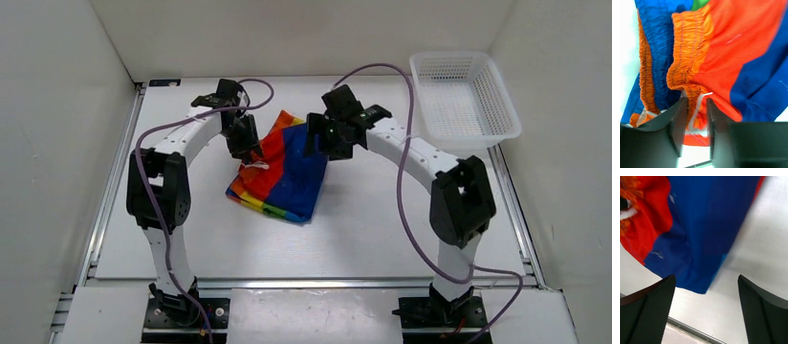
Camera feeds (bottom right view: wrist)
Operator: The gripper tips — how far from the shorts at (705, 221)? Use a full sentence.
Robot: The separation between the fingertips and the shorts at (705, 221) measures 72mm.
